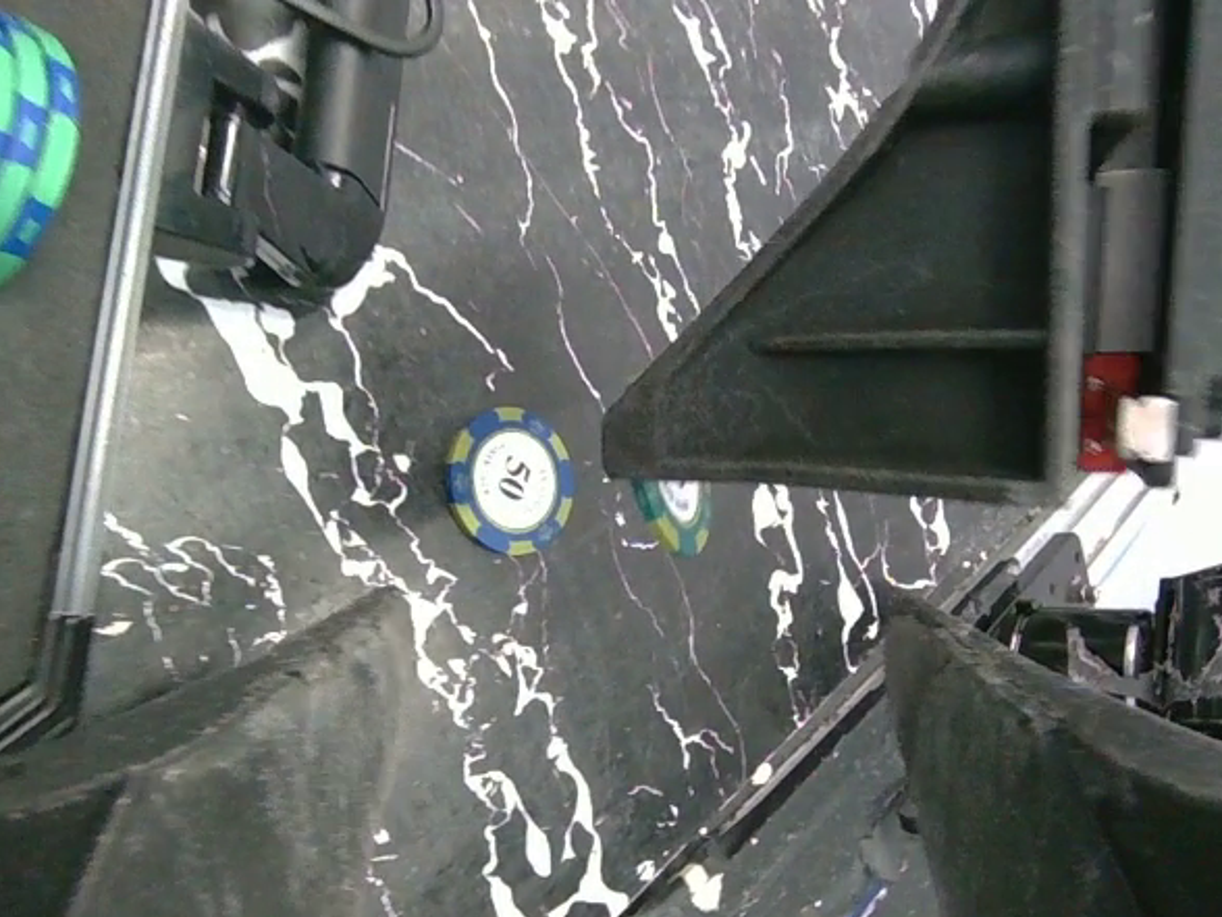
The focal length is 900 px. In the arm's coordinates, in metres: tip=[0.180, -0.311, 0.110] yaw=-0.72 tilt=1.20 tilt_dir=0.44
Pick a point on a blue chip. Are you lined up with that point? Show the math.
Blue chip: at (510, 466)
Where the gripper would land, going straight down: (373, 621)
Gap right in the picture ≈ 0.036 m
Gap up in the picture ≈ 0.042 m
Picture right, in the arm's axes = (cos(yaw), sin(yaw)) = (cos(-0.72), sin(-0.72)) = (0.752, -0.659)
Picture up, in the arm's axes = (-sin(yaw), cos(yaw)) = (0.659, 0.752)
Move = gap right * picture right + gap up * picture up = 0.036 * (0.752, -0.659) + 0.042 * (0.659, 0.752) = (0.055, 0.008) m
New position = tip + move = (0.180, -0.311) + (0.055, 0.008) = (0.235, -0.303) m
Distance to move = sqrt(0.055^2 + 0.008^2) = 0.056 m
Lined up (within 0.02 m)? 0.056 >= 0.02, so no
